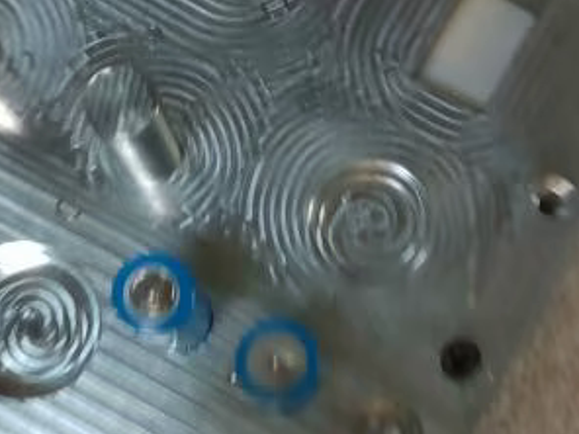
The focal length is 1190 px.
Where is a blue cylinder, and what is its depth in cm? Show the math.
Position in the image: (157, 300)
Endpoints: (138, 330), (193, 274)
Apparent size = sqrt((193 - 138)**2 + (330 - 274)**2) = 78 px
True size ~ 1.7 cm
Depth = focal length * true size / apparent size = 1190 * 1.7 / 78 = 25.9 cm
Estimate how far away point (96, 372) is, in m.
0.303
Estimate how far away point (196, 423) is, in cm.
30.1
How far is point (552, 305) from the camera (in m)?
0.358
